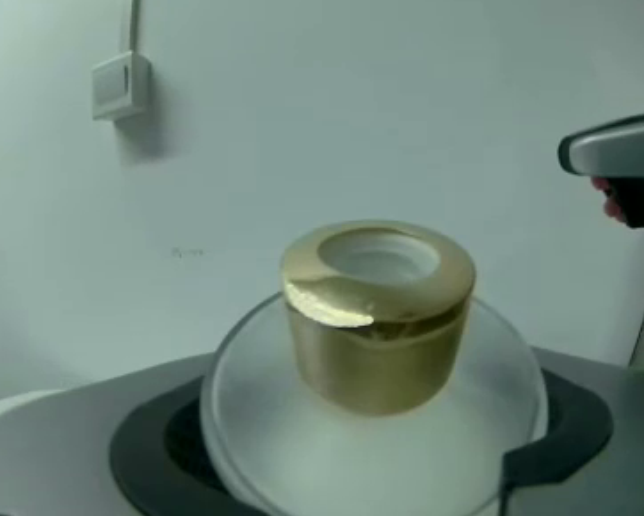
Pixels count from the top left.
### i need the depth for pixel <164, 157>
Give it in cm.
37.7 centimeters

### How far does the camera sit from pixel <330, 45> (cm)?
29.6 centimeters

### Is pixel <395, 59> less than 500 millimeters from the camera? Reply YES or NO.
YES

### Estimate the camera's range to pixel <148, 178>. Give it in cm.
39.1 centimeters

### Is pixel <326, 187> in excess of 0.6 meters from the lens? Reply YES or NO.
NO

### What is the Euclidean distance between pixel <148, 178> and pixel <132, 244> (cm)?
12.1 centimeters

